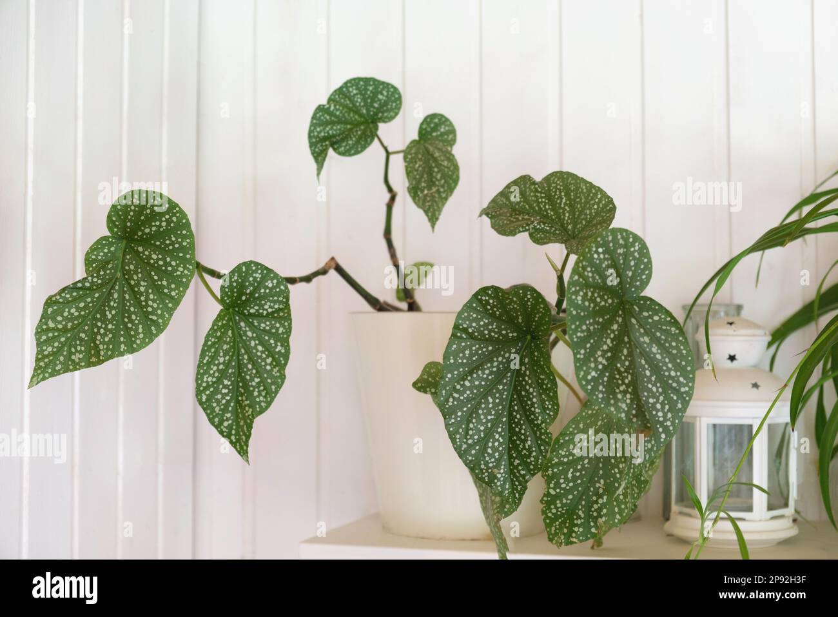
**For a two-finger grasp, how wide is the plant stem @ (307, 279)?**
1.0 centimetres.

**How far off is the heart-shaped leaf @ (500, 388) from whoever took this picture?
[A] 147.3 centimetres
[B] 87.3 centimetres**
B

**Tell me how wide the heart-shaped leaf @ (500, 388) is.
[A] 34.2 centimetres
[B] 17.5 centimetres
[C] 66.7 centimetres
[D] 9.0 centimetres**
D

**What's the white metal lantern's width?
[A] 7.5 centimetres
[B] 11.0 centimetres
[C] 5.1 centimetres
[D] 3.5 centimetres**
B

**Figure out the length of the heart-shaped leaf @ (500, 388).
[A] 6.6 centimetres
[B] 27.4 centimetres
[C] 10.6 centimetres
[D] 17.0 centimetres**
D

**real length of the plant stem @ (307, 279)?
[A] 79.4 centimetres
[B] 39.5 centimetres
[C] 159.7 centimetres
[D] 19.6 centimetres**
D

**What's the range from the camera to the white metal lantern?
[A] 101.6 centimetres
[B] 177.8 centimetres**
A

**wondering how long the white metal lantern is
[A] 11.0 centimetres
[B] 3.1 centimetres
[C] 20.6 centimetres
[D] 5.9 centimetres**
C

